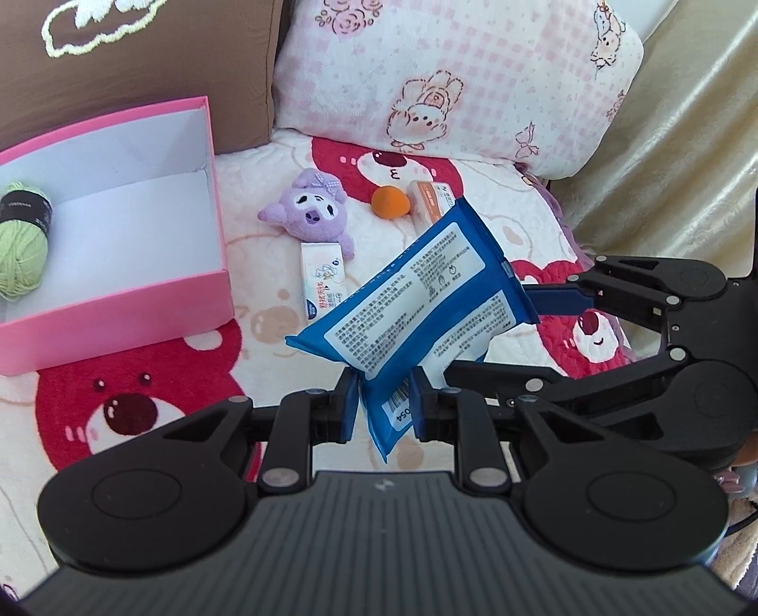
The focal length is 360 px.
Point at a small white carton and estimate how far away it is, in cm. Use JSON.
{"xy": [325, 275], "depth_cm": 34.8}
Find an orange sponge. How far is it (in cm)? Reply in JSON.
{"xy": [391, 202], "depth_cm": 40.6}
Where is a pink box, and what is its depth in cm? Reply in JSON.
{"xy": [142, 308], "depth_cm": 21.6}
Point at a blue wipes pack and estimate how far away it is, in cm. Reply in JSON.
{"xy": [417, 303], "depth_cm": 16.5}
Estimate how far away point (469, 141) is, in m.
0.507
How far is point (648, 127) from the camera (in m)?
0.560
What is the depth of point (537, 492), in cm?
5.3
